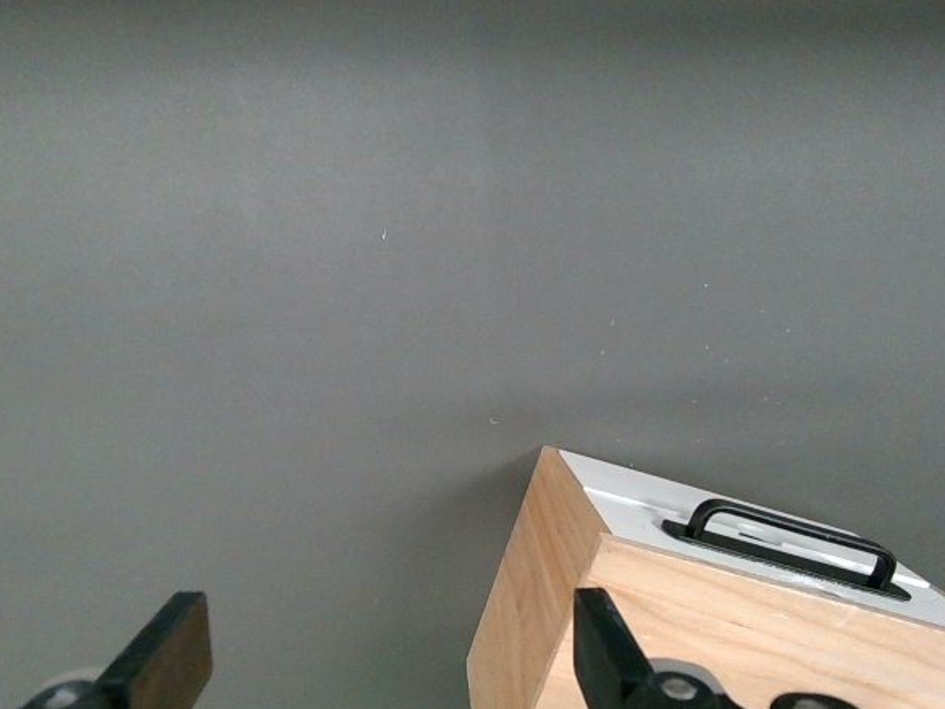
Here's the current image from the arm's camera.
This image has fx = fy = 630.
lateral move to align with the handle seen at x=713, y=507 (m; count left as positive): -0.22
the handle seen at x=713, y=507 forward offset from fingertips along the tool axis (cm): 30
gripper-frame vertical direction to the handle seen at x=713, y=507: down
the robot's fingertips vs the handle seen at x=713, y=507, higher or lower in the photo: lower
